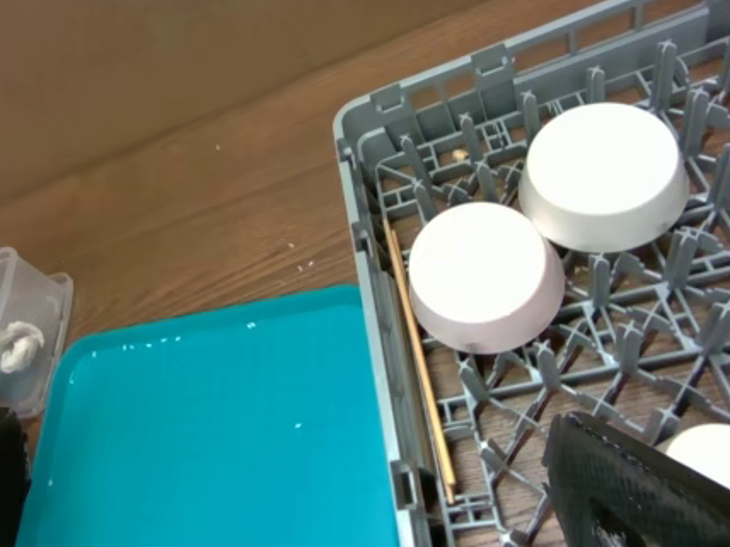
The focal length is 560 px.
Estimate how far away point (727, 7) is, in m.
0.453
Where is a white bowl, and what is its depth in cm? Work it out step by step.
Pixel: (604, 186)
Edge pixels: (603, 104), (603, 251)
Size in pixels = 251 - 104 = 147 px
Actual size ~ 11.0 cm
Depth = focal length * actual size / size in pixels = 560 * 11.0 / 147 = 41.9 cm
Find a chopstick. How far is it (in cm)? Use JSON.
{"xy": [391, 237], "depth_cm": 53.0}
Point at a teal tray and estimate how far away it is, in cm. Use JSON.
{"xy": [210, 447], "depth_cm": 53.2}
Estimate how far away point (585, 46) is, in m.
0.487
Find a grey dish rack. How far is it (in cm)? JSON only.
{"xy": [650, 310], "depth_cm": 40.2}
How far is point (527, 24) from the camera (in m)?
0.606
